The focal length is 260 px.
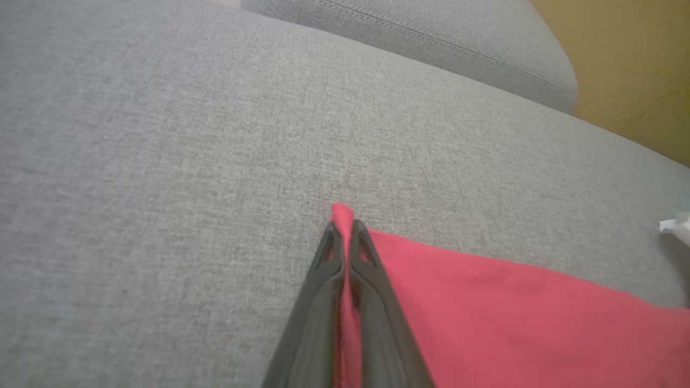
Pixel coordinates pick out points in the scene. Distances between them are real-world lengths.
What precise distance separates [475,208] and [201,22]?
188mm

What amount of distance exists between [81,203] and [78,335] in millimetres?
41

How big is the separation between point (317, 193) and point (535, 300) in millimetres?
102

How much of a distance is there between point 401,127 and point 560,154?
0.134 metres

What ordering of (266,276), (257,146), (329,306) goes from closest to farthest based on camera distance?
(329,306) < (266,276) < (257,146)

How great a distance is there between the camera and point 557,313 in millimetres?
106

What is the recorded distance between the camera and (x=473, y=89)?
0.207m

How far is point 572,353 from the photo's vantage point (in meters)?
0.097

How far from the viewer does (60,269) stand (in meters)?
0.072

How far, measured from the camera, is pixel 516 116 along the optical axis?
8.00 inches

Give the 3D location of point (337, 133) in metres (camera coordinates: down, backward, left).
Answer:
(-0.036, -0.130, 0.004)

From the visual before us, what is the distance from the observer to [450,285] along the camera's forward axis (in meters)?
0.103

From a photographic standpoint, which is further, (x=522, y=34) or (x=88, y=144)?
(x=522, y=34)

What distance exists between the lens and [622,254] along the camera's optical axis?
0.492ft

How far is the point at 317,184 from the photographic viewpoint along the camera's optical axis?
111 mm

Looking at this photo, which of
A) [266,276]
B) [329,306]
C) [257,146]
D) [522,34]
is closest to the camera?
[329,306]

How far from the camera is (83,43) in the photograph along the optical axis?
11.7 centimetres

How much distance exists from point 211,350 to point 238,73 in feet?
0.416

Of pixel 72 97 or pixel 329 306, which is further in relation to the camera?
pixel 72 97

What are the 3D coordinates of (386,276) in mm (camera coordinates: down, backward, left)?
(20, -76, -12)

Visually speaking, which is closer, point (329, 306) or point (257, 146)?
point (329, 306)

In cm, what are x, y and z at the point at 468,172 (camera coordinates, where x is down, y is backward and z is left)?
(-1.8, -14.4, -6.8)

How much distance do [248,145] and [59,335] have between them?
8.4cm
